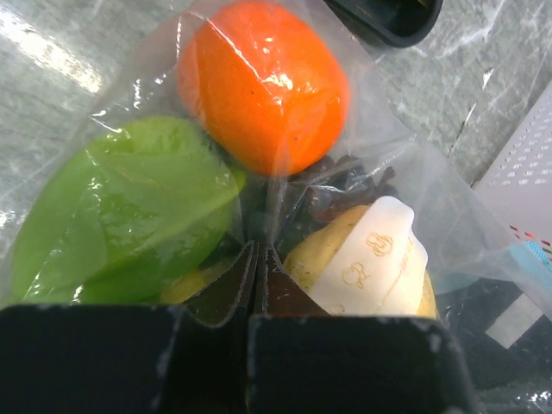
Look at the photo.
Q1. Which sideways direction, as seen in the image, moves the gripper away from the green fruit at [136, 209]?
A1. right

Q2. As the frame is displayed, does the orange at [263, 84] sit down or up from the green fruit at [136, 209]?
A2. up

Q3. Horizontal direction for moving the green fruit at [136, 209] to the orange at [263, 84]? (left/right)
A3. right

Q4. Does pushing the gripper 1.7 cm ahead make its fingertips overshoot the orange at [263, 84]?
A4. nope

